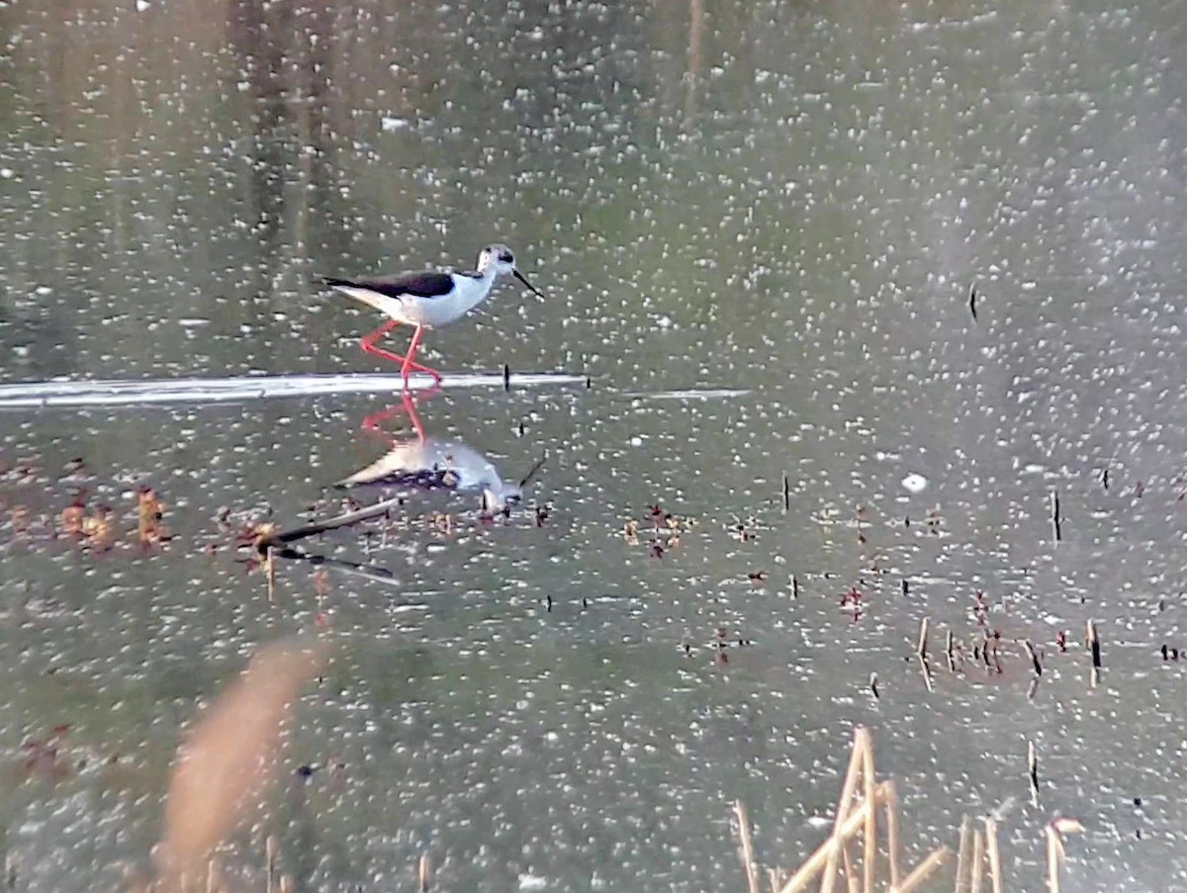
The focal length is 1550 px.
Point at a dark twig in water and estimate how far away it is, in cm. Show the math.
Position in the image: (327, 524)
Edges: (256, 546), (402, 500)
Apparent size = √((402 - 256)² + (546 - 500)²) = 153 px
True size ≈ 22.0 cm
Depth = focal length × true size / apparent size = 1550 × 22.0 / 153 = 222.9 cm
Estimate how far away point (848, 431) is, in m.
2.297
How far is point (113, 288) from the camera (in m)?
2.289
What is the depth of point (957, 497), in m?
2.274
